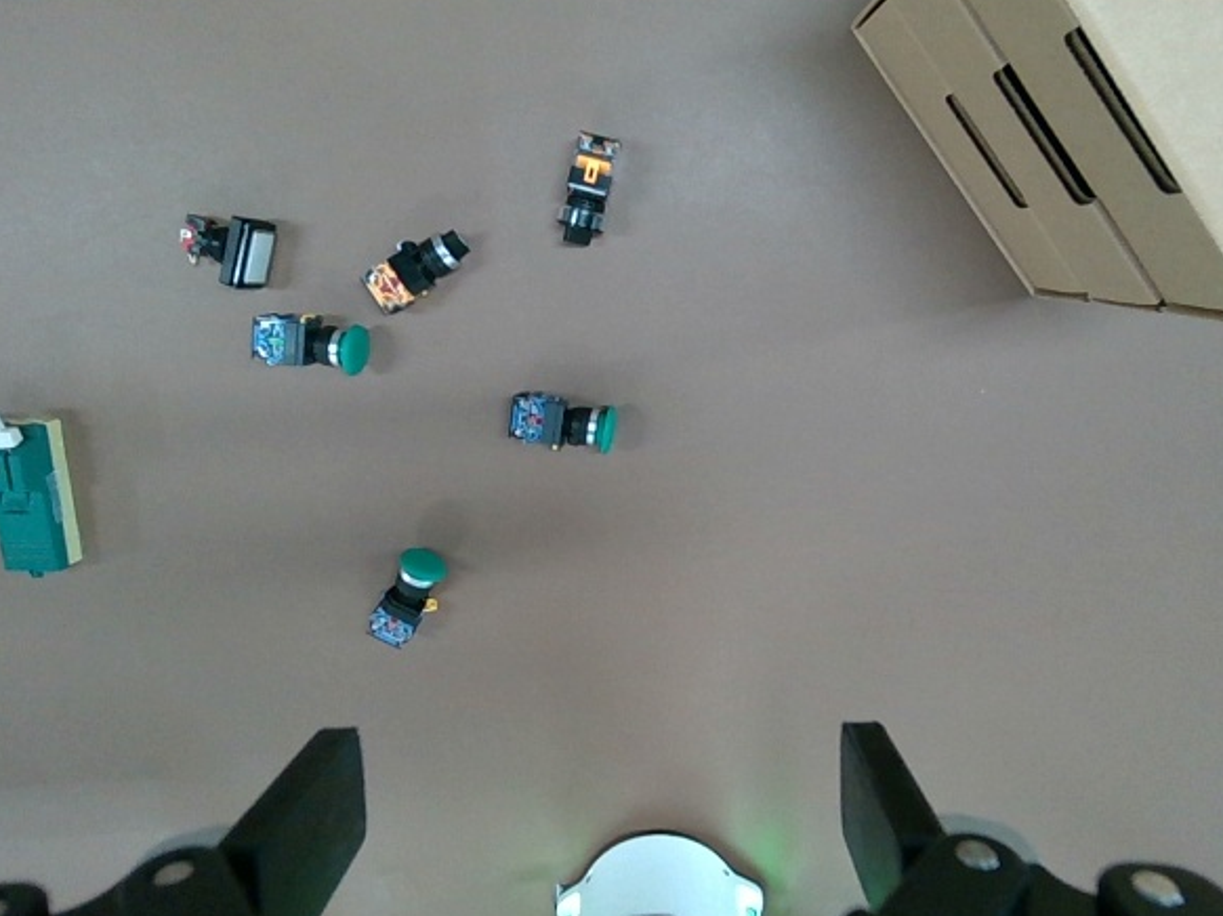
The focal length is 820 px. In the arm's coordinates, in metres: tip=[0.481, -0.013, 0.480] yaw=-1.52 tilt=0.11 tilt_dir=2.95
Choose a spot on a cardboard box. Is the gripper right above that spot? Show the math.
Cardboard box: pixel (1110, 93)
Spot straight below the gripper: (652, 380)
Error right in the image ≈ 0.214 m
Error up in the image ≈ 0.164 m
Image right, in the arm's axes = (cos(yaw), sin(yaw)) = (cos(-1.52), sin(-1.52)) = (0.051, -0.999)
Image up, in the arm's axes = (-sin(yaw), cos(yaw)) = (0.999, 0.051)
Move = error right * image right + error up * image up = 0.214 * (0.051, -0.999) + 0.164 * (0.999, 0.051) = (0.175, -0.205) m
Target = tip + move = (0.481, -0.013) + (0.175, -0.205) = (0.656, -0.218) m
Distance to move = sqrt(0.175^2 + (-0.205)^2) = 0.270 m
Lined up (within 0.02 m)? 0.270 >= 0.02, so no
